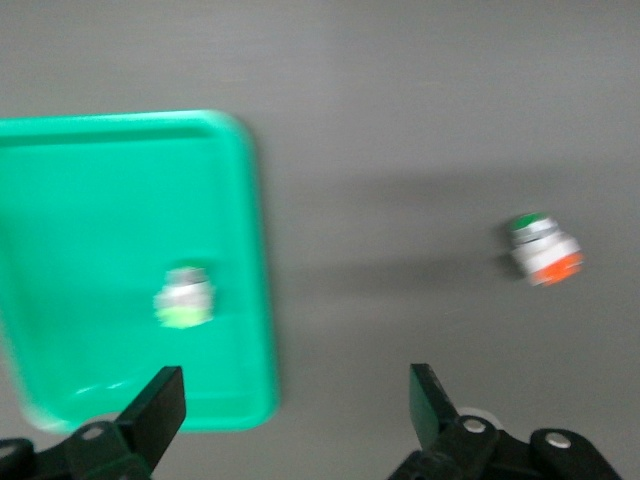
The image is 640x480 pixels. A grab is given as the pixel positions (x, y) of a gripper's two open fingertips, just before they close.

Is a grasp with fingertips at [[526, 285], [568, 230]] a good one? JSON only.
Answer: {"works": true}

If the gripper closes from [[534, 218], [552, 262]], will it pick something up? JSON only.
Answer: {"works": false, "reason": "too_narrow"}

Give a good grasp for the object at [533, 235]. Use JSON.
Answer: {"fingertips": [[504, 257], [566, 231]]}

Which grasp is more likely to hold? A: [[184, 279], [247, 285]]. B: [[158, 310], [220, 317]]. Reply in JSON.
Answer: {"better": "B", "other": "finger_hits_object"}

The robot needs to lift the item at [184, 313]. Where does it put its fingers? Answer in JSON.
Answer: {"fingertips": [[160, 292], [213, 293]]}

